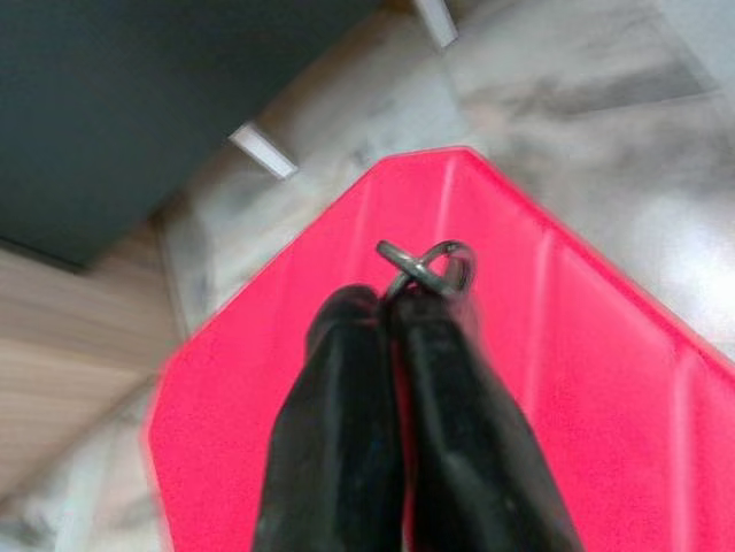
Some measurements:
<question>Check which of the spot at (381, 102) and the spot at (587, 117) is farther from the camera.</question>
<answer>The spot at (381, 102), I'd say.</answer>
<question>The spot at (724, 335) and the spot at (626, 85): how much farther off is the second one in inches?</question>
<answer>Depth difference is 6.2 inches.</answer>
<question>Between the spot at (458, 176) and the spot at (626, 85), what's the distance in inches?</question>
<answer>They're about 23.7 inches apart.</answer>
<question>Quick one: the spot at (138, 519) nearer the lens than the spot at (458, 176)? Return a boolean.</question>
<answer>False</answer>
